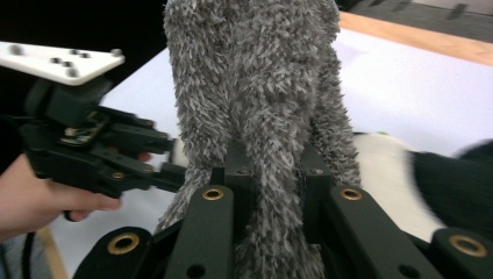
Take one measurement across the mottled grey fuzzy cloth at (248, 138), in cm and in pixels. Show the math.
Real size ≈ 7.4 cm
Opposite edges: (182, 137), (352, 140)
Size in the image = √((352 - 182)² + (140 - 137)²) = 170 px
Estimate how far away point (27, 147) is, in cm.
17.1
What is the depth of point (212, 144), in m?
0.10
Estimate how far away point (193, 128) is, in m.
0.10
